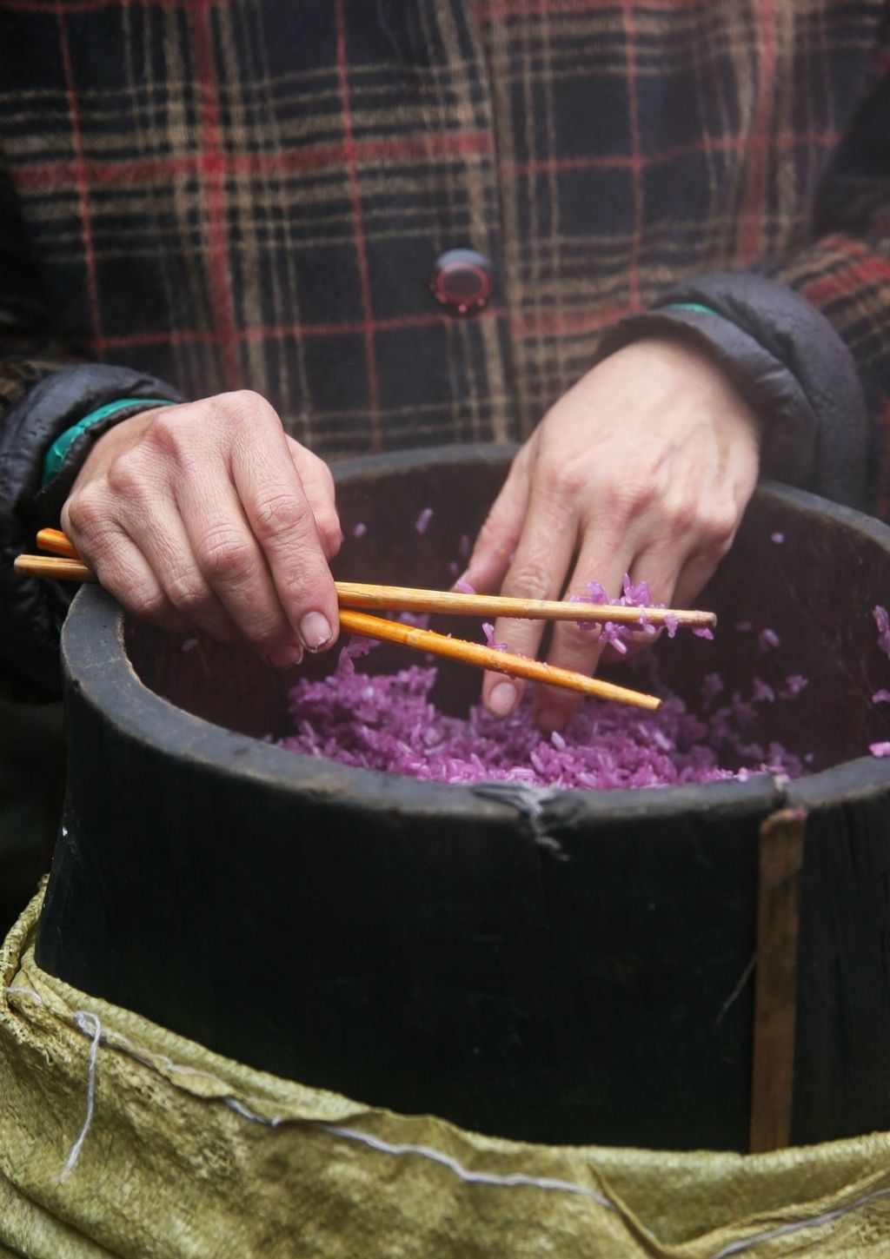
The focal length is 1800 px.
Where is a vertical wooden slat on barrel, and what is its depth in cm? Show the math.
Pixel: (775, 977)
Endpoints: (768, 1149), (783, 808)
Apparent size = √((783 - 768)² + (1149 - 808)²) = 341 px
Actual size ≈ 9.7 cm
Distance = focal length × actual size / apparent size = 1800 × 9.7 / 341 = 51.2 cm
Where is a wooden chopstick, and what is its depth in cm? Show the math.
Pixel: (460, 599)
Endpoints: (36, 539), (712, 625)
Apparent size = √((712 - 36)² + (625 - 539)²) = 681 px
Actual size ≈ 24.6 cm
Distance = focal length × actual size / apparent size = 1800 × 24.6 / 681 = 65.0 cm
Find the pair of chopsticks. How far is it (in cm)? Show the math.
Pixel: (433, 639)
Endpoints: (20, 559), (710, 625)
Apparent size = √((710 - 20)² + (625 - 559)²) = 693 px
Actual size ≈ 24.9 cm
Distance = focal length × actual size / apparent size = 1800 × 24.9 / 693 = 64.7 cm
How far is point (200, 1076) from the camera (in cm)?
54.4
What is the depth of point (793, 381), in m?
0.74
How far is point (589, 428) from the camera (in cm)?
71.8
